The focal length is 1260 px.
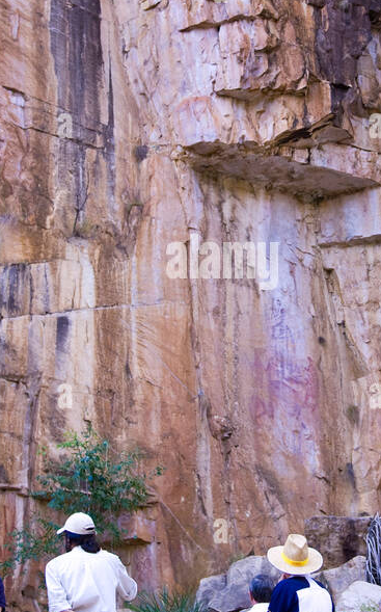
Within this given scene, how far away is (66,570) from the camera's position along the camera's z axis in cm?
732

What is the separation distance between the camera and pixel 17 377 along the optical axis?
712 inches

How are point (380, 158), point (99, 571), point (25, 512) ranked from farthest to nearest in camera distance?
point (380, 158), point (25, 512), point (99, 571)

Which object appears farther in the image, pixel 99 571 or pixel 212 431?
pixel 212 431

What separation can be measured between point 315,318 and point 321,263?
3.28 ft

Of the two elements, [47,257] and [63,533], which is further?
[47,257]

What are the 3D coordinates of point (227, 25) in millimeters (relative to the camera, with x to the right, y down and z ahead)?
(585, -4375, 19742)

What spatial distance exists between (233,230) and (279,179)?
4.01ft

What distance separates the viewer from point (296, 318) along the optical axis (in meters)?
20.8

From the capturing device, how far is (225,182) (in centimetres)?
2072

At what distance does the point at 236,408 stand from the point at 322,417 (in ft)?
5.57

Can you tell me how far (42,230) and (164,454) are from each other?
12.8 ft

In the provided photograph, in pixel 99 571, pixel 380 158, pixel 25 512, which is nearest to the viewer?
pixel 99 571

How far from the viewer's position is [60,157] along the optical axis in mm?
20067

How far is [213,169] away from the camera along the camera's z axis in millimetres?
20474

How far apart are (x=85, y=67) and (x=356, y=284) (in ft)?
18.9

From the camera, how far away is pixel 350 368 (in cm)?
2106

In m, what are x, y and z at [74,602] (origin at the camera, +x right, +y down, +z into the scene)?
(-0.67, 1.70, 7.27)

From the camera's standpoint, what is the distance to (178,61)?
20.3m

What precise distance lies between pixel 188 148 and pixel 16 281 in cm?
359

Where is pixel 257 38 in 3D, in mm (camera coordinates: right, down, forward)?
(1045, -4125, 19542)

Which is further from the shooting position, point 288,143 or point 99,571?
point 288,143

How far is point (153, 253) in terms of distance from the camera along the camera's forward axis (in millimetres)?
19821
